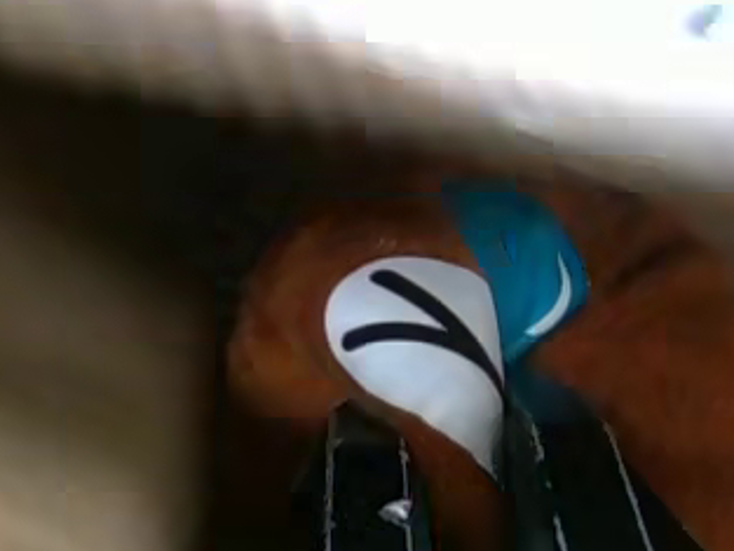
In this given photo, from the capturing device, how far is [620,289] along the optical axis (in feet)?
0.327

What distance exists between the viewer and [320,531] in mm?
65

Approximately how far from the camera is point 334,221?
10.1 centimetres

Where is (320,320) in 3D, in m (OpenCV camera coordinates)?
(-0.004, 0.004, 0.088)

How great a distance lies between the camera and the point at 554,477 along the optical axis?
82 mm

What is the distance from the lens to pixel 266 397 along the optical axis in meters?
0.085

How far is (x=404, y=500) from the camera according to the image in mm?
76

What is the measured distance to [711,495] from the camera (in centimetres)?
9.5

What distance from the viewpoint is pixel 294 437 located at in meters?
0.082

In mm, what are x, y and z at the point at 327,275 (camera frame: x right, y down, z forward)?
(-4, 0, 91)

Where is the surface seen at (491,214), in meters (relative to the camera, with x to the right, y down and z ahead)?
(0.013, -0.007, 0.100)

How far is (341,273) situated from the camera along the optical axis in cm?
9.1
